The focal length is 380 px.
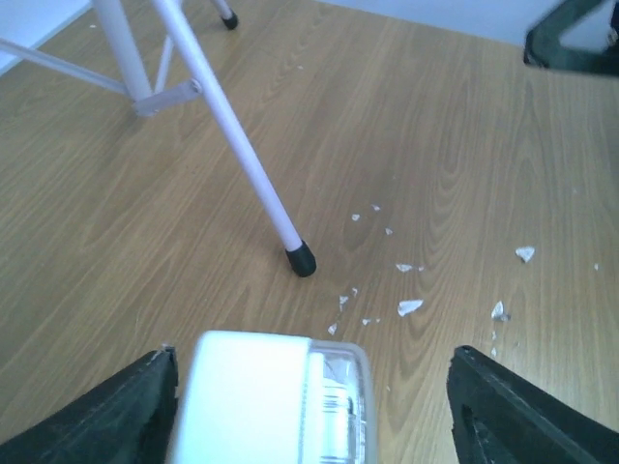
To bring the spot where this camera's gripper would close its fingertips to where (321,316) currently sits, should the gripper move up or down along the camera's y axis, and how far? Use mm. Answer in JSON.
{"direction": "down", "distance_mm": 27}

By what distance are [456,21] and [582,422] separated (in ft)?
1.965

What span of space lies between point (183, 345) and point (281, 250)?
0.345 ft

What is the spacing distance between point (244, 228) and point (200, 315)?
0.272ft

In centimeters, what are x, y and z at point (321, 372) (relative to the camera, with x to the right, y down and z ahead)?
(0.3, 2.9, 8.0)

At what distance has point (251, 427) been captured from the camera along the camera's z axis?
70 millimetres

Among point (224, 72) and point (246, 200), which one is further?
point (224, 72)

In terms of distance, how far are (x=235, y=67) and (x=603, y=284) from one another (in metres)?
0.432

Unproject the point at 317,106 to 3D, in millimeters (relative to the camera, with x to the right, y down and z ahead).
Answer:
(11, -142, 416)

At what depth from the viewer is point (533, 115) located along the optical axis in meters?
0.422

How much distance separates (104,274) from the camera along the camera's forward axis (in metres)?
0.300

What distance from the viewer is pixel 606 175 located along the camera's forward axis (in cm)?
37.8

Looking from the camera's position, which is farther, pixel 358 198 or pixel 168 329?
pixel 358 198

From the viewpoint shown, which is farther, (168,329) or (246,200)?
(246,200)

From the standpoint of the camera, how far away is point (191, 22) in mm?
496

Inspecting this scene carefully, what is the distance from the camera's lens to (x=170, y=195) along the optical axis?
343mm

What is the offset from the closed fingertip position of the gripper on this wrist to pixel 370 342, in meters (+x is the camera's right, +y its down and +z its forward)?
(0.045, 0.044, 0.183)

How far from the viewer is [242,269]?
0.307 metres

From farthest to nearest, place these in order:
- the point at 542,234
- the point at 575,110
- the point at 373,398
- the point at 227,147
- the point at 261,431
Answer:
the point at 575,110
the point at 227,147
the point at 542,234
the point at 373,398
the point at 261,431

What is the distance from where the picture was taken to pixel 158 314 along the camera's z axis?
0.284m

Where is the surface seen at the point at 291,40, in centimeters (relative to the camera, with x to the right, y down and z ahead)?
(-2.1, -25.1, 48.2)

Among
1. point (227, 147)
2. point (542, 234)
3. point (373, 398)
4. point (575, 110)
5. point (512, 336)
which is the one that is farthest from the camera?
point (575, 110)

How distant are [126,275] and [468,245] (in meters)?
0.285

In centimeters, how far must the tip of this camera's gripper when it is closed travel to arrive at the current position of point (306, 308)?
19.7

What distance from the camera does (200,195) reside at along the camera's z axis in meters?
0.344

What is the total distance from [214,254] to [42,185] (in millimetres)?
180

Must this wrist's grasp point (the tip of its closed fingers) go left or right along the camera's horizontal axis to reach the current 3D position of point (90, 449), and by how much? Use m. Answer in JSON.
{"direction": "left", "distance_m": 0.038}
